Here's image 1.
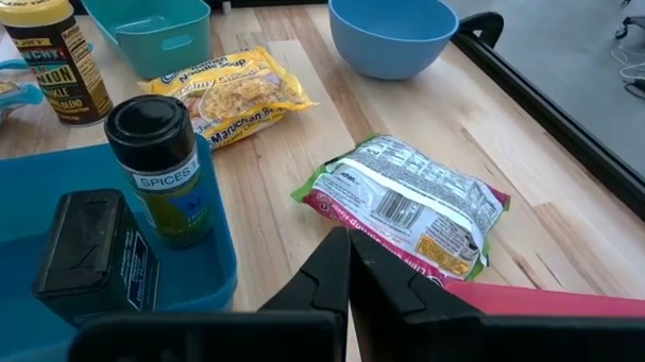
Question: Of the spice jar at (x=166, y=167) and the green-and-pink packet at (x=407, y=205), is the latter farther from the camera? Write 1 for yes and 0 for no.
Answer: 1

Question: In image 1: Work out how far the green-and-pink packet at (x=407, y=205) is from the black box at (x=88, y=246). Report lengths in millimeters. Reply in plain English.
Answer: They're about 198mm apart.

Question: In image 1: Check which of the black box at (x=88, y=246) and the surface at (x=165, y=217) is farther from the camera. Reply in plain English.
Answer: That's the surface at (x=165, y=217).

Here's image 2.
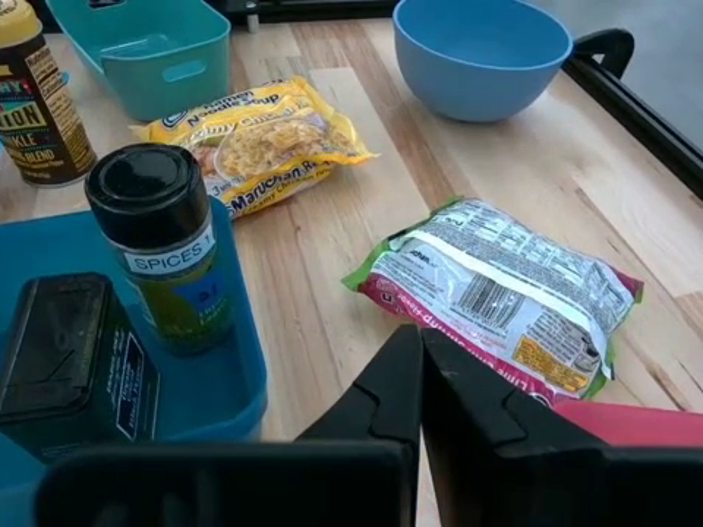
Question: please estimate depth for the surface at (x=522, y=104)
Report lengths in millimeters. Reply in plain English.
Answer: The depth is 388mm.

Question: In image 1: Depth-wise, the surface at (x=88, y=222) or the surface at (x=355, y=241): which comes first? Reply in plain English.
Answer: The surface at (x=355, y=241) is closer.

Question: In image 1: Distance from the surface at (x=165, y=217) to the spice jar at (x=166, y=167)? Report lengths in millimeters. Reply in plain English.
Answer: My estimate is 45mm.

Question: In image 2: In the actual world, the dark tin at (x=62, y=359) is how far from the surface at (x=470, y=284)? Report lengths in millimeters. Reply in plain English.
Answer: My estimate is 188mm.

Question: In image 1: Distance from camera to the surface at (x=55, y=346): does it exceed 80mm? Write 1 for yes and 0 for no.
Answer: 1

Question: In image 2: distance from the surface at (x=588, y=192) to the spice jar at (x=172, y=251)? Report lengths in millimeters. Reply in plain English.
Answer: I'd say 317mm.

